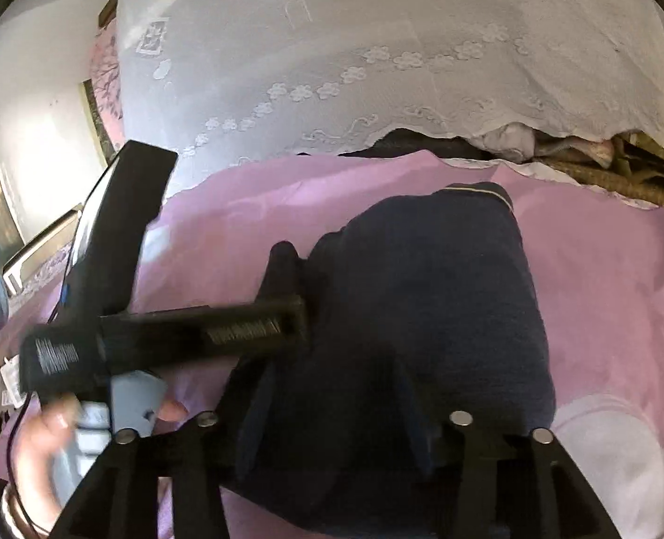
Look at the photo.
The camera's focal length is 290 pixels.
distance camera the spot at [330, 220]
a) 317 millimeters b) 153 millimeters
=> a
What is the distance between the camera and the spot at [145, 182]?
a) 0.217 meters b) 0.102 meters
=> b
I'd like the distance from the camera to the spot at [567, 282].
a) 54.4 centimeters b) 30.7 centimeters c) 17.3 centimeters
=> c
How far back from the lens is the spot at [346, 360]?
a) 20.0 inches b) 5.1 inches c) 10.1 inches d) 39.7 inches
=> b
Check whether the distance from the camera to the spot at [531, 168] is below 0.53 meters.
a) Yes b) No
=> a
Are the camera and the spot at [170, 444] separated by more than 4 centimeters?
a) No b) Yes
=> b
